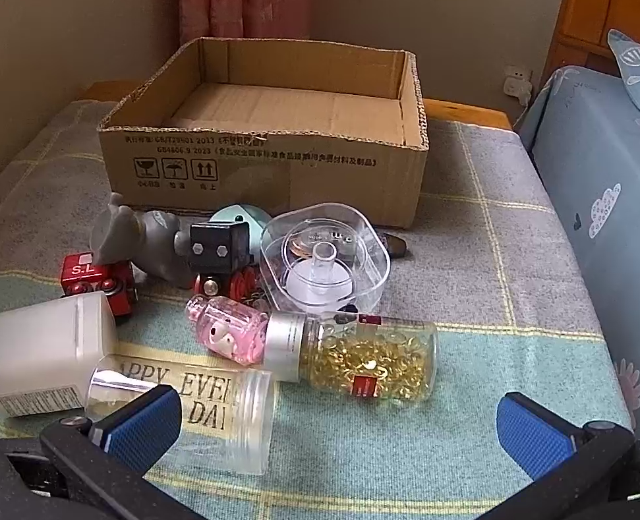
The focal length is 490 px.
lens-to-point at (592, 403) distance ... 10.7 inches
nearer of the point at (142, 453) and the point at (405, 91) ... The point at (142, 453)
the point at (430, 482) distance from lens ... 9.2 inches
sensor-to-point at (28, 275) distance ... 12.8 inches
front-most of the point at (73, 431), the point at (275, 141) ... The point at (73, 431)
